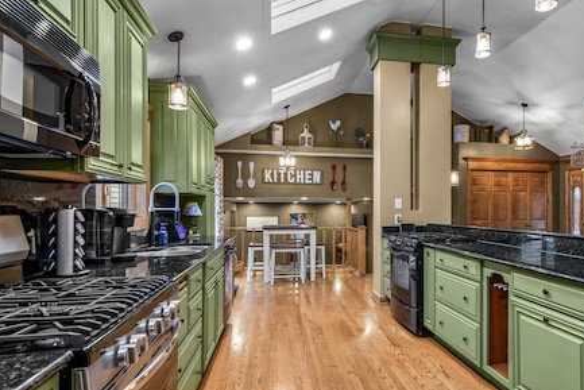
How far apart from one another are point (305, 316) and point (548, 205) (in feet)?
20.9

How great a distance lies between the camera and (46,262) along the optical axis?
1.78 metres

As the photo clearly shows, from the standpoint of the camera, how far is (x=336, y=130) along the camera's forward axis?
7.69m

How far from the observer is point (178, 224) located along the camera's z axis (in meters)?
3.64

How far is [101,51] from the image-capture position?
1883mm

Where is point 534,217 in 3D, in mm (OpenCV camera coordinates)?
(5148, 481, 7453)

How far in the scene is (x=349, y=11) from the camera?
12.5ft

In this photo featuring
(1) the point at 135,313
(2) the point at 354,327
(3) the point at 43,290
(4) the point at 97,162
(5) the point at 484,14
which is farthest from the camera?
(5) the point at 484,14

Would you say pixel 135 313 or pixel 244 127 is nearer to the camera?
pixel 135 313

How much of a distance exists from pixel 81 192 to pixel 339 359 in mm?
2057

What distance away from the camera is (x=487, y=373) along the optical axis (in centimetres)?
228

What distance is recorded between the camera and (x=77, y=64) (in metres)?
1.49

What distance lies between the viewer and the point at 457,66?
6.12 m

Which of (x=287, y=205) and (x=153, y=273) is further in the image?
(x=287, y=205)

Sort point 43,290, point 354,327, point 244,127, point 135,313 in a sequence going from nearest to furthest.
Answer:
1. point 135,313
2. point 43,290
3. point 354,327
4. point 244,127

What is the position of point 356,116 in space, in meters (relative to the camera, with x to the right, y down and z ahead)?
(1.36, -1.59, 7.78)

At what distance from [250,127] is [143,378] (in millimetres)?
6094

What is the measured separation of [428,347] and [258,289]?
2975mm

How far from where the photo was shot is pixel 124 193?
330 centimetres

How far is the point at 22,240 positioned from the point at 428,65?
4.49 meters

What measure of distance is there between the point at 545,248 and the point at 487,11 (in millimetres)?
3155

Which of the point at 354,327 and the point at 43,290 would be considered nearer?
the point at 43,290

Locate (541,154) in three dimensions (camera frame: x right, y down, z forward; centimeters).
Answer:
(517, -84, 732)
